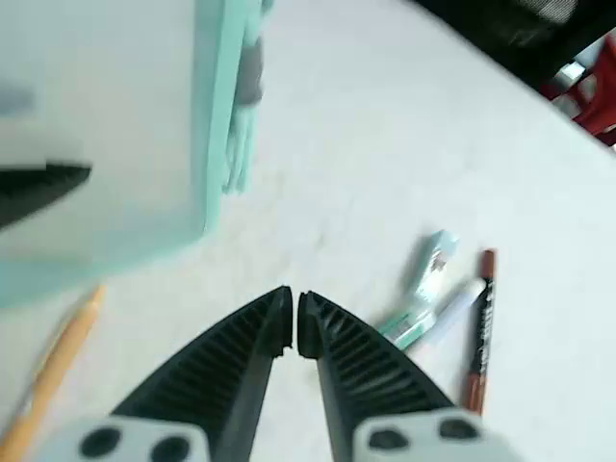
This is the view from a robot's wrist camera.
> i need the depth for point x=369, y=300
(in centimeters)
I'd estimate 35.1 centimeters.
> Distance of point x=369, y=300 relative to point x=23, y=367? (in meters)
0.237 meters or so.
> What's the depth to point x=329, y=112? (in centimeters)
About 39.1 centimeters from the camera.
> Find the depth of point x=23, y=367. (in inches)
10.2 inches.
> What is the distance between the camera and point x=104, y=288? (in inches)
I'd estimate 11.4 inches.
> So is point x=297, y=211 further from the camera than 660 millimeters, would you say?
No
